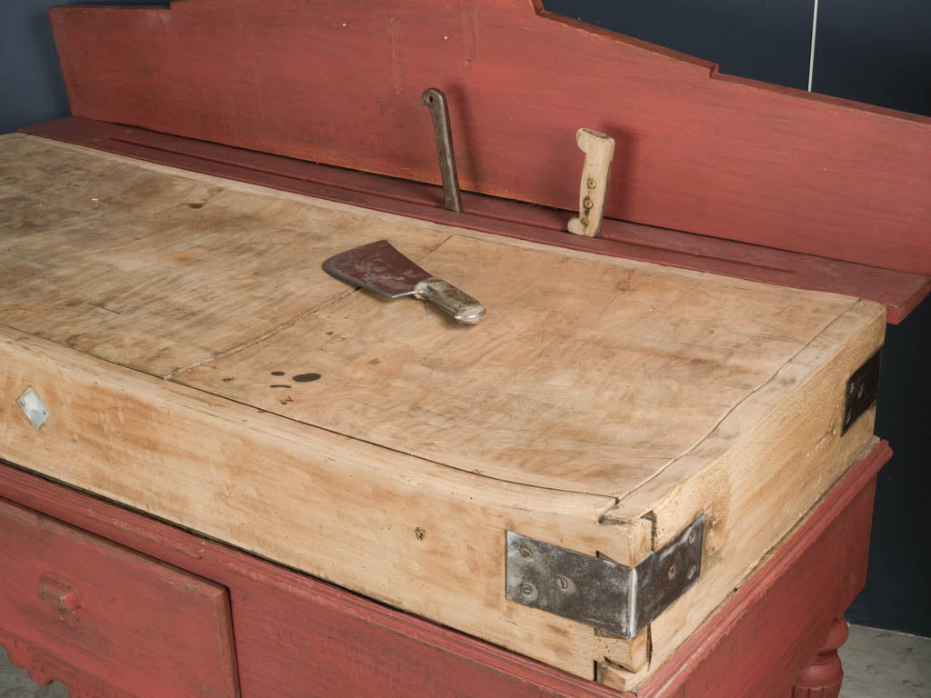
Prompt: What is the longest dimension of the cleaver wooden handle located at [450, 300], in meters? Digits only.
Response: 0.11

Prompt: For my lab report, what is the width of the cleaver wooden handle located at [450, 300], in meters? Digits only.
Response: 0.04

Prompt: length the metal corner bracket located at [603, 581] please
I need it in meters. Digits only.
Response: 0.24

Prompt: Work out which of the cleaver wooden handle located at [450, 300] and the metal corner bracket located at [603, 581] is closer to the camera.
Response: metal corner bracket

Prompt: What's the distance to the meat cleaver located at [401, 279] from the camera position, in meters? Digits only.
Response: 2.77

